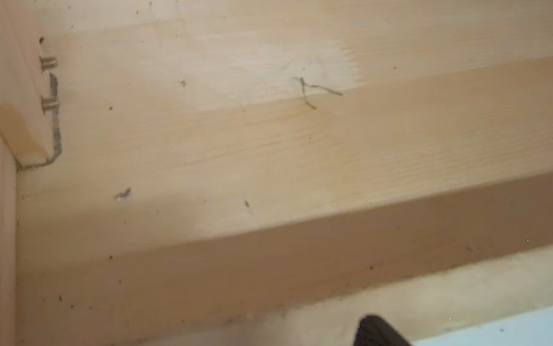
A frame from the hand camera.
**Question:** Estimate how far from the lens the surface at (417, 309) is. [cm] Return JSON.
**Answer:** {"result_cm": 15.0}

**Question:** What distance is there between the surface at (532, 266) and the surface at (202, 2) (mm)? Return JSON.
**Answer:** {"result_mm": 181}

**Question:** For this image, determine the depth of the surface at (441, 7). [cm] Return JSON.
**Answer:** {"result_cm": 28.1}

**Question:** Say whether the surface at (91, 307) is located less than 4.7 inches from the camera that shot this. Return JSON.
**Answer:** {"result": false}

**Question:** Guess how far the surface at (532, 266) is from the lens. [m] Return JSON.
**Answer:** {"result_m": 0.166}

